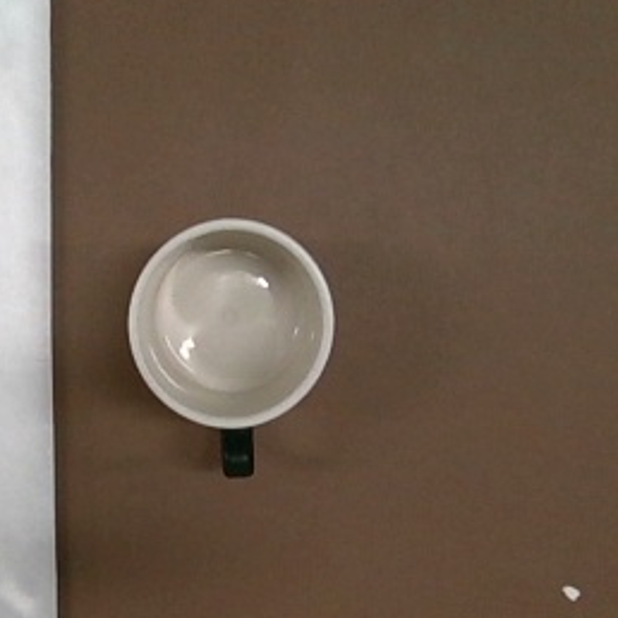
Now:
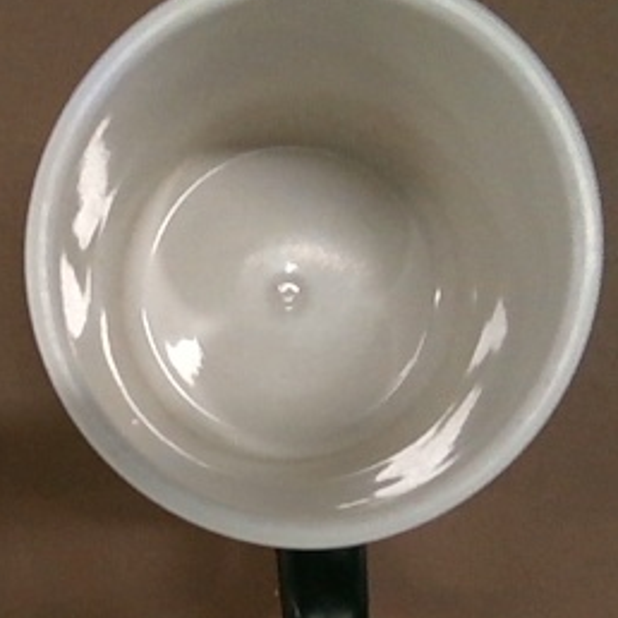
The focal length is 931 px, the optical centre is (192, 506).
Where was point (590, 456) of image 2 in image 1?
[367, 394]
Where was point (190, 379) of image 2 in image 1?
[186, 354]
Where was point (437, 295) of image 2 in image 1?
[295, 320]
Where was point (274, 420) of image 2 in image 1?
[222, 374]
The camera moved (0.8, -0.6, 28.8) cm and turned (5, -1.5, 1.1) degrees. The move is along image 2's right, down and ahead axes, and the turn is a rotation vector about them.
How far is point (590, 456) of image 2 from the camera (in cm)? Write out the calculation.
In image 1: (367, 394)
Lens distortion: small
Without the rotation = (367, 394) rotated by (-5, 1.5, -1.1) degrees = (390, 472)
Disparity in x = 390 - 590 = -200 px
Pixels from centre = 390 - 192 = 198 px
Depth = (focal length × move right - pixels from centre × move ahead) / disparity = (931 × 0.8 - 198 × 28.8) / (-200) = (744.8 - 5702.4) / (-200) = -4957.6 / (-200) = 24.8 cm
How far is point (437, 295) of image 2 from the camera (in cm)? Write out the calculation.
In image 1: (295, 320)
Lens distortion: small
Without the rotation = (295, 320) rotated by (-5, 1.5, -1.1) degrees = (315, 401)
Disparity in x = 315 - 437 = -122 px
Pixels from centre = 315 - 192 = 123 px
Depth = (focal length × move right - pixels from centre × move ahead) / disparity = (931 × 0.8 - 123 × 28.8) / (-122) = (744.8 - 3542.4) / (-122) = -2797.6 / (-122) = 22.9 cm
